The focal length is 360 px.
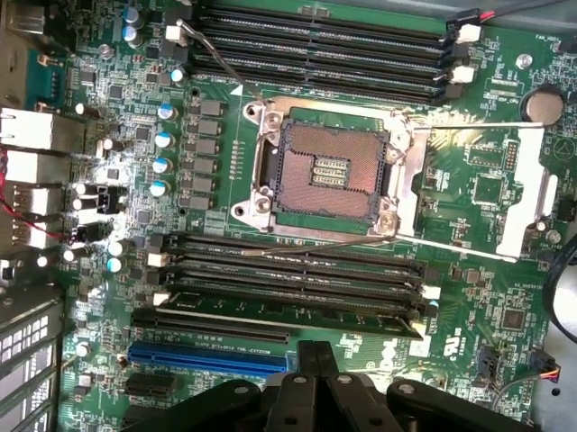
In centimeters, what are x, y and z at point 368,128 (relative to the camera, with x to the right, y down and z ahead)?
(4.5, -5.1, 19.8)

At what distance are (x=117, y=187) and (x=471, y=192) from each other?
0.660ft

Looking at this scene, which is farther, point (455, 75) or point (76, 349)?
point (76, 349)

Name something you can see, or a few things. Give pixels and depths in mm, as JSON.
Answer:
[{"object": "empty processor socket", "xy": [328, 166], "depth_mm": 199}, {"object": "ram", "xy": [297, 308], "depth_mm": 197}]

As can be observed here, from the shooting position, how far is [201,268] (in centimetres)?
20.4

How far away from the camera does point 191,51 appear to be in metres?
0.18

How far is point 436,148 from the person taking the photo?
0.20 m

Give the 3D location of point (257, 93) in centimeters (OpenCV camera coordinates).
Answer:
(-1.5, -6.5, 18.0)

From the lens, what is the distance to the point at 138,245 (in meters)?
0.20

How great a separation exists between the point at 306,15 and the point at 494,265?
0.580ft

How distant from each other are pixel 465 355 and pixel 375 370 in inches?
2.17

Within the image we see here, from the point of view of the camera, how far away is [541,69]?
196mm

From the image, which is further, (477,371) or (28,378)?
(477,371)

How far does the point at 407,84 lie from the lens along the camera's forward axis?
7.67 inches

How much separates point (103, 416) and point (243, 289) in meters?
0.12

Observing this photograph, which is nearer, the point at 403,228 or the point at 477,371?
the point at 403,228

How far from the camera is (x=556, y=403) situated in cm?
22.7

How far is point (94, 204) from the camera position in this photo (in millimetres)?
198
